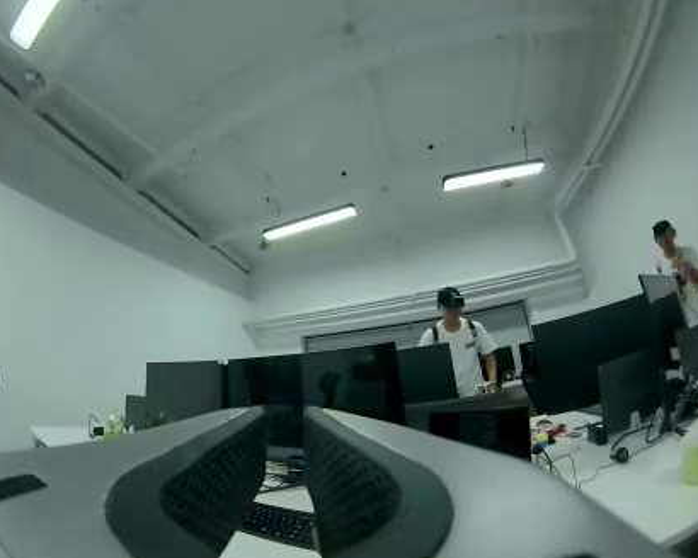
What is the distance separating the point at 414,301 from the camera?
373.0cm

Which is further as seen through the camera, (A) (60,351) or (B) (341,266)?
(B) (341,266)

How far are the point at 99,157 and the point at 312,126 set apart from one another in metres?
2.492

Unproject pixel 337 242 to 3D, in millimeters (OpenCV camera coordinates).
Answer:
(-181, -631, 4432)

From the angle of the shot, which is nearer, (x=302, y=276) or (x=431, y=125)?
(x=431, y=125)

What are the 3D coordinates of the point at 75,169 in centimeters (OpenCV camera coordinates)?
(-280.2, -123.0, 161.8)

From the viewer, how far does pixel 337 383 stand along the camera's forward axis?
768 mm

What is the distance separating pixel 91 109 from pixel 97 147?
0.513 metres

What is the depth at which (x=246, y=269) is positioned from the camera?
4731 millimetres

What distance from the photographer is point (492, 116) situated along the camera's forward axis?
2.581 metres

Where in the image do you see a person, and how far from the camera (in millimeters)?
[455,332], 1883 millimeters

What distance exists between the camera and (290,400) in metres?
0.788

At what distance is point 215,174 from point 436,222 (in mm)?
3303

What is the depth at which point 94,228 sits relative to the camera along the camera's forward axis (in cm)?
179.0

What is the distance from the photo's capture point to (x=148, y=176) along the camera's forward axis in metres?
2.289

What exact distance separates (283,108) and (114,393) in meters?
3.232

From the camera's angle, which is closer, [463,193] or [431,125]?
[431,125]

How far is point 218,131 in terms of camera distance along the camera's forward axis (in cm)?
209.8

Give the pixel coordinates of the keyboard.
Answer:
(280, 521)
